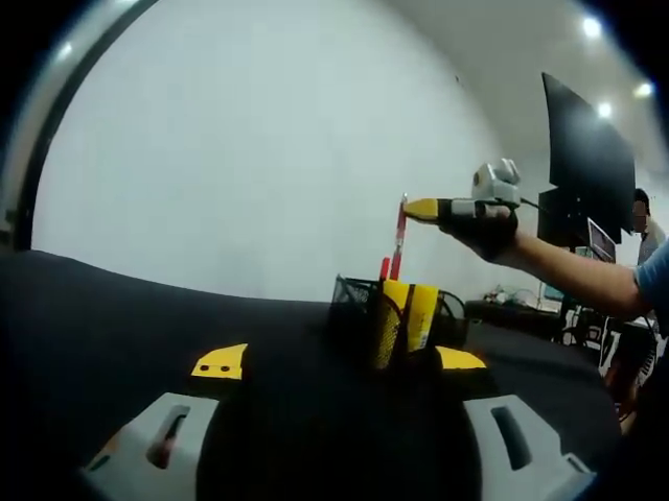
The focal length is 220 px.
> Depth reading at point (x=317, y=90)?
About 508mm.
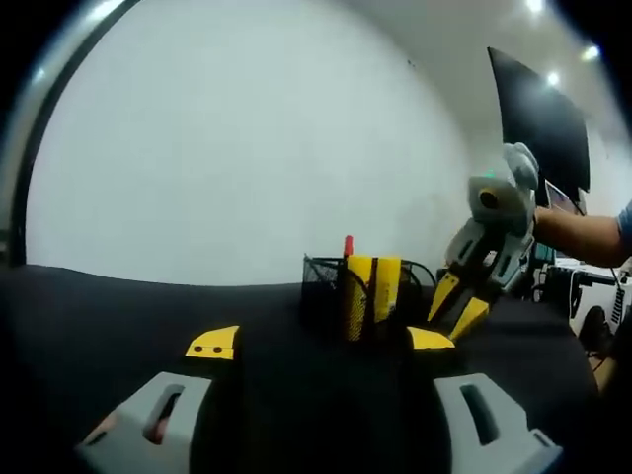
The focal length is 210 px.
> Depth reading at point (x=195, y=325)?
About 218mm.
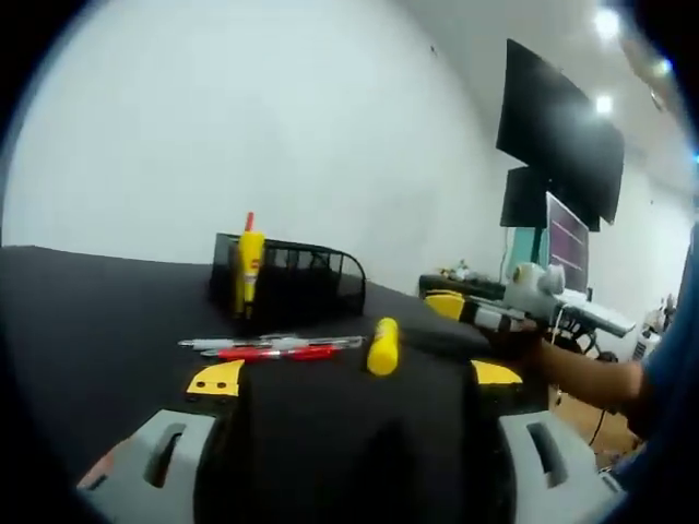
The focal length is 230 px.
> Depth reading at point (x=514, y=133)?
About 380mm.
